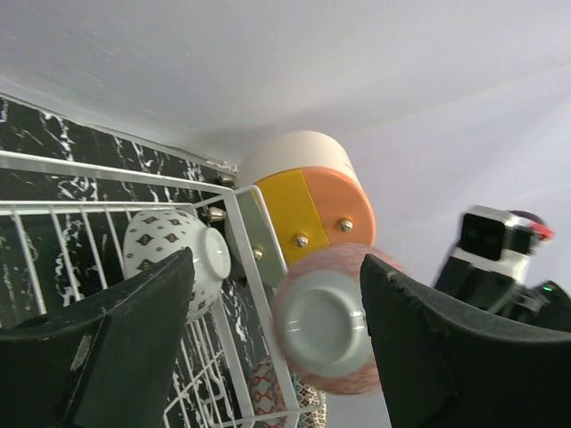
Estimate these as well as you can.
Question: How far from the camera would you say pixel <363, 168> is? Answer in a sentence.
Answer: I'd estimate 82.8 centimetres.

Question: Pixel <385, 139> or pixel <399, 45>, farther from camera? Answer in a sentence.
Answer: Pixel <385, 139> is more distant.

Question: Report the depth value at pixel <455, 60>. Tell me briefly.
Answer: 59.1 centimetres, roughly.

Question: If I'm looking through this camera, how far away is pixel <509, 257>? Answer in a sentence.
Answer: I'd estimate 30.7 centimetres.

